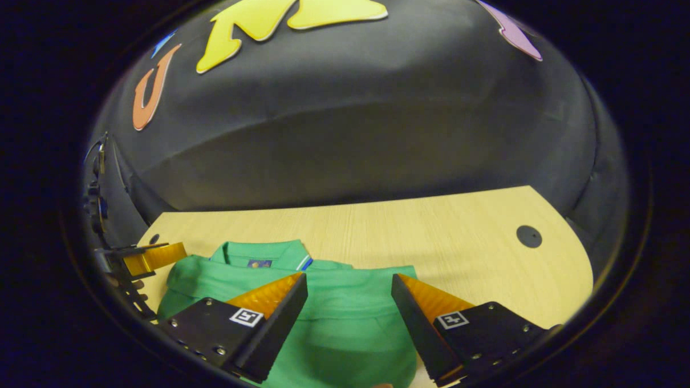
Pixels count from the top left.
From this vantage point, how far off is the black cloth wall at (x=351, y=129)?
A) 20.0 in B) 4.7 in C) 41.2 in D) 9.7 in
D
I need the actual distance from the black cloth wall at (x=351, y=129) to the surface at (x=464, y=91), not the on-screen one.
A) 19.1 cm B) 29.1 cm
A
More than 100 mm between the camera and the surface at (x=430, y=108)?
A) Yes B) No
A
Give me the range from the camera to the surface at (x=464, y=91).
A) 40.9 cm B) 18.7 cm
B
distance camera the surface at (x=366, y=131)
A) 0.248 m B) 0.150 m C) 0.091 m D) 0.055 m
A
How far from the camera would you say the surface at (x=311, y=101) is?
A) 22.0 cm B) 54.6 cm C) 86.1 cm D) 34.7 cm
A
